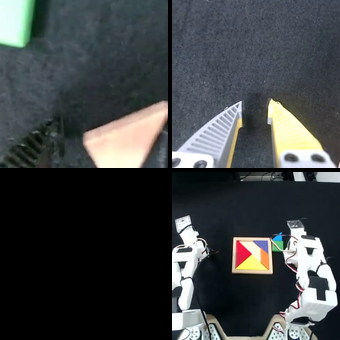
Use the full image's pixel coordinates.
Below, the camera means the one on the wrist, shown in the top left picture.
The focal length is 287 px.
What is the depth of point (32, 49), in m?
0.104
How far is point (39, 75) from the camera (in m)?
0.108
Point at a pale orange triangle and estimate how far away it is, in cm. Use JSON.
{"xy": [128, 146], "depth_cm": 11.2}
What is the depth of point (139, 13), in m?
0.097
